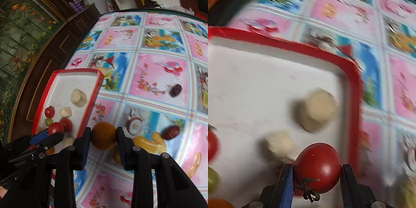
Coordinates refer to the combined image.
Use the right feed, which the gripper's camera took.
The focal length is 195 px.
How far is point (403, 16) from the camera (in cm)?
40.3
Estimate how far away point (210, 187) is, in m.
0.138
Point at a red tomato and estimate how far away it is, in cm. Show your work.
Location: (318, 167)
Endpoints: (299, 153), (338, 179)
Size in pixels = sqrt((338 - 299)^2 + (179 - 153)^2) = 47 px
True size: about 2.8 cm
Distance = focal length * true size / size in pixels = 195 * 2.8 / 47 = 11.6 cm
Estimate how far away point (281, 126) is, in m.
0.196
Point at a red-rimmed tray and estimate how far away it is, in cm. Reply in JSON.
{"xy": [244, 35], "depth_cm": 20.5}
